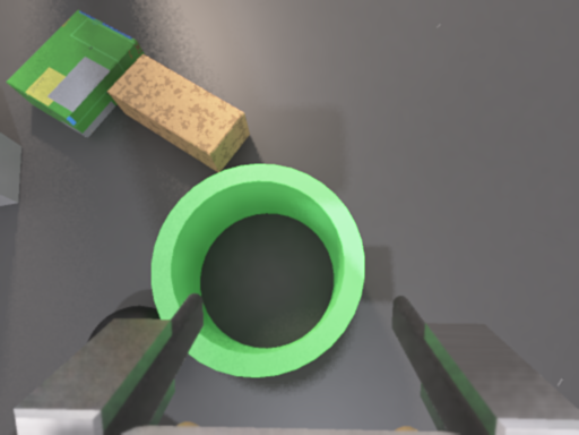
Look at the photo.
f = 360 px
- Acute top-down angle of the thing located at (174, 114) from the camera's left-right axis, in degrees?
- around 34 degrees
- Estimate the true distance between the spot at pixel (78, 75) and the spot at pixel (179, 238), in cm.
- around 13.7 cm
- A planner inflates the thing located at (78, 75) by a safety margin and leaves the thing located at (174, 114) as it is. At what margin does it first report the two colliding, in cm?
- around 0.9 cm
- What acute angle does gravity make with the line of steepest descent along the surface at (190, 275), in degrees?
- around 0 degrees
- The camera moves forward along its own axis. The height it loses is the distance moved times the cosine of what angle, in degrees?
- around 18 degrees
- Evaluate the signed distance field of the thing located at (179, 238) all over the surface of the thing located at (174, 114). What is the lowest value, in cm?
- around 2.5 cm
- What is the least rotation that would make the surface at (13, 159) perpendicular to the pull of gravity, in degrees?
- around 90 degrees
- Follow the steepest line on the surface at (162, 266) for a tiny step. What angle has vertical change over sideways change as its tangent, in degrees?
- around 0 degrees
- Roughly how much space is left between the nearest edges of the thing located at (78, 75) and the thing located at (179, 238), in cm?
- around 10.2 cm
